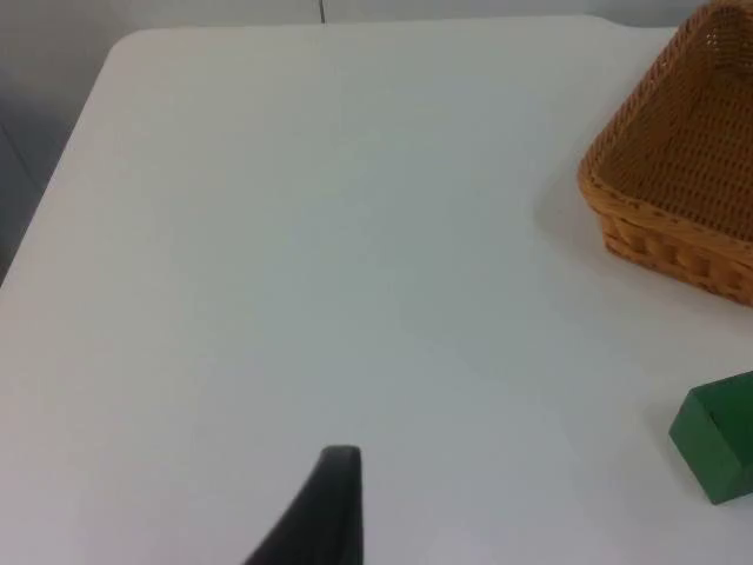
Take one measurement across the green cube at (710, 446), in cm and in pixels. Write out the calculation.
Real span ≈ 6.8 cm
Opposite edges: (710, 383), (710, 502)
Apparent span = 502 - 383 = 119 px
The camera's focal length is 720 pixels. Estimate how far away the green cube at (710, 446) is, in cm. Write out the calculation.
Depth = focal length · real span / apparent span = 720 · 6.8 / 119 = 41.1 cm
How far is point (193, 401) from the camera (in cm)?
45.9
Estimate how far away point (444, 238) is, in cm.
54.0
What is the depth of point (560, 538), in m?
0.394
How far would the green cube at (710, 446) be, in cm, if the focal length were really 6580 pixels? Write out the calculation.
Depth = focal length · real span / apparent span = 6580 · 6.8 / 119 = 376.0 cm
